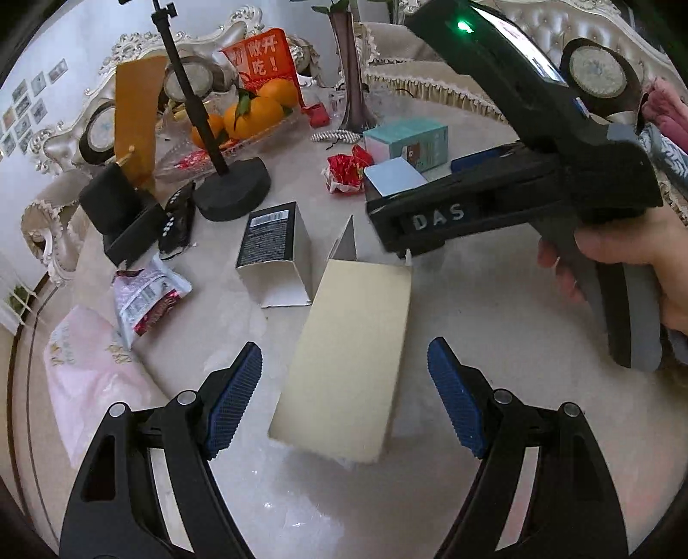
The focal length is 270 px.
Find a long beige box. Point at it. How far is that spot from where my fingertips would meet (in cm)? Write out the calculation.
Where the fingertips would meet: at (343, 348), depth ≈ 13.1 cm
Long beige box: at (348, 361), depth ≈ 10.5 cm
Ahead = object depth − fingertip depth = 10.5 − 13.1 = -2.6 cm
Right of the fingertips ≈ 0.2 cm
Down from the fingertips ≈ -0.1 cm
Total distance = √(ahead² + right² + down²) = √((-2.6)² + 0.2² + (-0.1)²) = 2.6 cm
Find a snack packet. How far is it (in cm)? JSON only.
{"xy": [146, 297], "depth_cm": 17.8}
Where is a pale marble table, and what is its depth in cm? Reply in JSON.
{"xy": [495, 301], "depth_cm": 16.0}
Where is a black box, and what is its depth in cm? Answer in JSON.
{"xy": [275, 241], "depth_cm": 16.8}
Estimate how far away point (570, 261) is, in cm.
9.4
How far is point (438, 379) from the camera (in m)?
0.10
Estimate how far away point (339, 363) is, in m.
0.10
